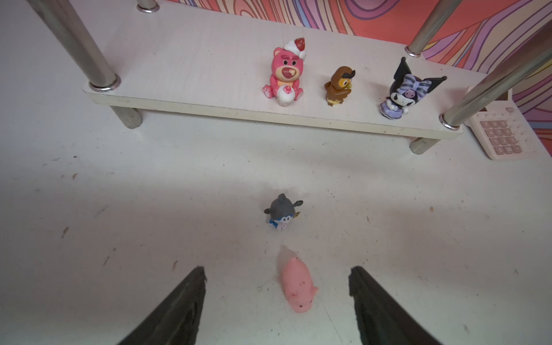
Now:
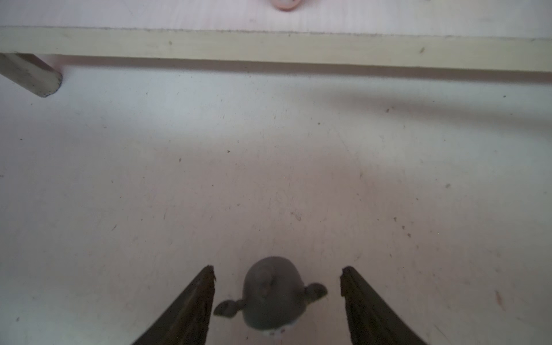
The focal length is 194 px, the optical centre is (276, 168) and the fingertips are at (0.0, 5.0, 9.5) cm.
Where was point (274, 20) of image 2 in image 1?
[279, 109]
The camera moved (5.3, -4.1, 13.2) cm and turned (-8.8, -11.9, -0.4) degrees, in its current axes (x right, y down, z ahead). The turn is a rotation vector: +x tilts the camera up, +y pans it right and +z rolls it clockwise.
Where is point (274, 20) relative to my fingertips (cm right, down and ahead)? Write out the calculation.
Match in image 1: (279, 109)
Lens distortion: small
Without the rotation = (279, 109) rotated by (8.8, 11.9, 0.4) degrees = (322, 73)
Disparity in y = 73 - 20 = 53 px
Pixels from centre = 73 - 168 = -95 px
Depth = (focal length * move down - pixels from centre * move ahead) / disparity = (194 * (-4.1) - (-95) * 13.2) / 53 = (-795.4 - (-1254)) / 53 = 458.6 / 53 = 8.7 cm
Right of the camera ≈ -0.1 cm
Down from the camera ≈ -6.3 cm
Offset = (right, down, depth) - fingertips = (-0.1, -6.3, 8.7) - (0.0, 5.0, 9.5) = (-0.1, -11.3, -0.8) cm
Between the fingers? no
